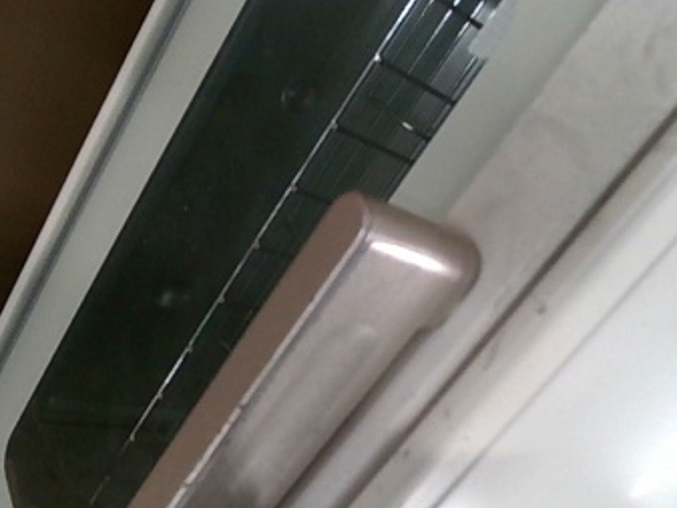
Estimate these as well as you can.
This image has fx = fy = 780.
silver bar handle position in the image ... x=318, y=360
